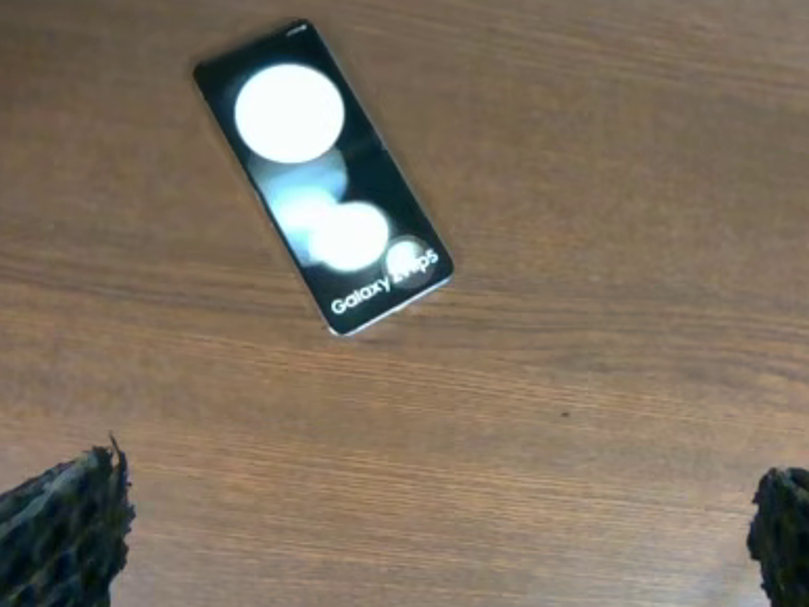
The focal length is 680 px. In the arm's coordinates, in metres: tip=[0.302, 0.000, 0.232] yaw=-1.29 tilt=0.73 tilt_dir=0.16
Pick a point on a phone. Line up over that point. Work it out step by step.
Phone: pixel (351, 220)
Spot straight below the gripper: (396, 461)
Gap right in the picture ≈ -0.028 m
Gap up in the picture ≈ 0.120 m
Picture right, in the arm's axes = (cos(yaw), sin(yaw)) = (cos(-1.29), sin(-1.29)) = (0.277, -0.961)
Picture up, in the arm's axes = (-sin(yaw), cos(yaw)) = (0.961, 0.277)
Move = gap right × picture right + gap up × picture up = -0.028 × (0.277, -0.961) + 0.120 × (0.961, 0.277) = (0.108, 0.060) m
Goal = tip + move = (0.302, 0.000) + (0.108, 0.060) = (0.410, 0.060) m
Length of the move = √(0.108² + 0.060²) = 0.124 m
Lined up to begin with (within 0.02 m)? 0.124 ≥ 0.02, so no
